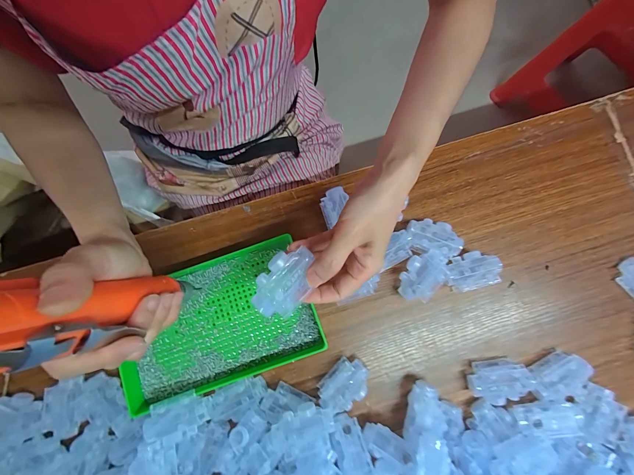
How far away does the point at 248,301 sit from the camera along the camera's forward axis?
37.9 cm

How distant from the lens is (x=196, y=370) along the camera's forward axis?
0.365 metres

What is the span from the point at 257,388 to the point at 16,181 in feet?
1.746

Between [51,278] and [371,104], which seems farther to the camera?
[371,104]

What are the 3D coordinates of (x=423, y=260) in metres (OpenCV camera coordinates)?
(0.131, 0.029, 0.354)

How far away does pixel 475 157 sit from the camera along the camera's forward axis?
413 millimetres

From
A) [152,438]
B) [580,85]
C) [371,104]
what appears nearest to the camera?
[152,438]

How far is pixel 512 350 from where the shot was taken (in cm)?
37.3

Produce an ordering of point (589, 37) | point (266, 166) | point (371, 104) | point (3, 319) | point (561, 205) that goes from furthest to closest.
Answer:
point (589, 37) > point (371, 104) > point (266, 166) > point (561, 205) > point (3, 319)

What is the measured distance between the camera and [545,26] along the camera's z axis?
3.872 ft

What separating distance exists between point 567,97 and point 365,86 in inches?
41.25

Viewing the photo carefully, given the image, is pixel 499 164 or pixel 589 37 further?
pixel 589 37

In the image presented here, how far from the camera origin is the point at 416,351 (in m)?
0.376

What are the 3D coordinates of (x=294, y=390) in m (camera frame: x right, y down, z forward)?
(-0.029, 0.194, 0.367)

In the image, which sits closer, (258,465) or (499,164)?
(258,465)

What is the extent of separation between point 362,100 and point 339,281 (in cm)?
42.7

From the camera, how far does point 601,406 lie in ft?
1.114

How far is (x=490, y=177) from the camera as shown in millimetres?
405

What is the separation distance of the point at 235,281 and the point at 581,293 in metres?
0.455

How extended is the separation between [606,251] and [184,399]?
1.845 feet

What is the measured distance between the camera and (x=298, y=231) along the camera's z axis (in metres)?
0.401

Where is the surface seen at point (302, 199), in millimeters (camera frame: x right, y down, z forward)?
(-21, -53, 406)

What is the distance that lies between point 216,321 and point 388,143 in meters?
0.297
